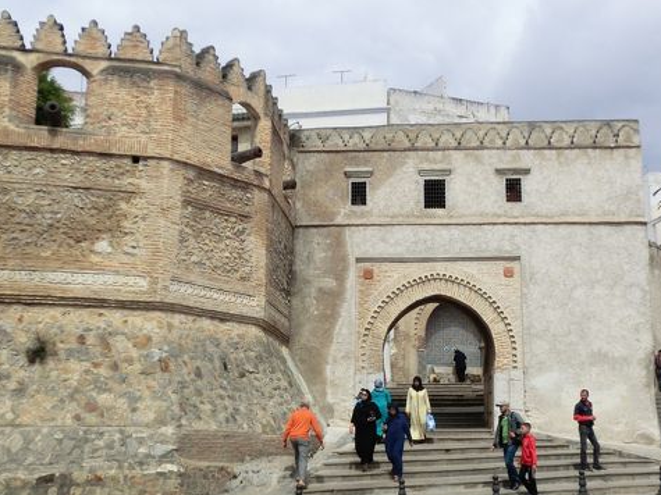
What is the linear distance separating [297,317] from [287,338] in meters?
0.61

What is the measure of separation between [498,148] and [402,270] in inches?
127

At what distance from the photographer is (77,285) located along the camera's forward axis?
13.7m

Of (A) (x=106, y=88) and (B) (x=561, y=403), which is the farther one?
(B) (x=561, y=403)

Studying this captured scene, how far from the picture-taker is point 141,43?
14963mm

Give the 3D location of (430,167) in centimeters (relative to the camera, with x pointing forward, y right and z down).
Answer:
(1877, 206, -164)

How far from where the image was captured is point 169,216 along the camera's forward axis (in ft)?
47.3

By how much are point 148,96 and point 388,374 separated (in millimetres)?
17312

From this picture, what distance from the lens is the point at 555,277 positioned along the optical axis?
18024mm

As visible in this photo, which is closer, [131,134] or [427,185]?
[131,134]

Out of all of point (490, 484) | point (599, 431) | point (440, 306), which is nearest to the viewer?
point (490, 484)

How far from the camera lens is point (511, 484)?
43.6ft

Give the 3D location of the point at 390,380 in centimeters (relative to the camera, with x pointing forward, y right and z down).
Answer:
(2997, 196, 435)

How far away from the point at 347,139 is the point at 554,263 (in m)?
4.93

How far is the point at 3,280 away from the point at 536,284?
9.97 meters

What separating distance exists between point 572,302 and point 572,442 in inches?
117

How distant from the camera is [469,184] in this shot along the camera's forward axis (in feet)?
61.2

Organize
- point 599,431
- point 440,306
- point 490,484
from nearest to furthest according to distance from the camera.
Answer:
point 490,484
point 599,431
point 440,306

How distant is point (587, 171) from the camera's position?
728 inches

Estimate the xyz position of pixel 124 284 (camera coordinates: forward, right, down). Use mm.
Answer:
(13924, -3132, 560)

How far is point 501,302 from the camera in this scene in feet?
59.0

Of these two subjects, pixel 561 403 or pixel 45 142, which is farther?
pixel 561 403

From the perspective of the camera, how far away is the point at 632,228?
18.1m
